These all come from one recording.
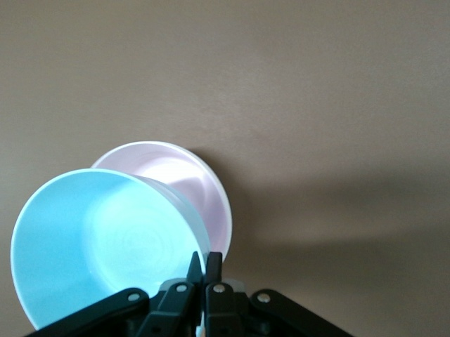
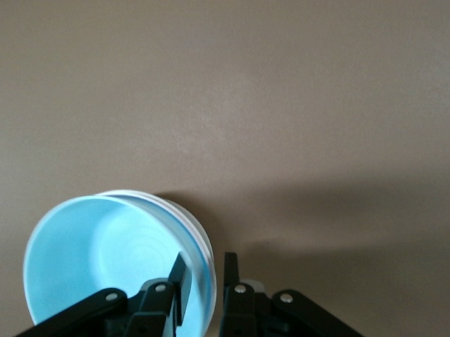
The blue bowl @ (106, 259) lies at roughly 213 mm from the camera.
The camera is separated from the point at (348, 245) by 195 mm.
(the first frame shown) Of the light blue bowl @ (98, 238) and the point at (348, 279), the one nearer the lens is the light blue bowl @ (98, 238).
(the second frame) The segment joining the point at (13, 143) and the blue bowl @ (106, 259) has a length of 134 mm.
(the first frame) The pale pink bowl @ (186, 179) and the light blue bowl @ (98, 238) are 85 mm apart.
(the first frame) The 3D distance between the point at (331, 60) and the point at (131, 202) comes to 185 mm.
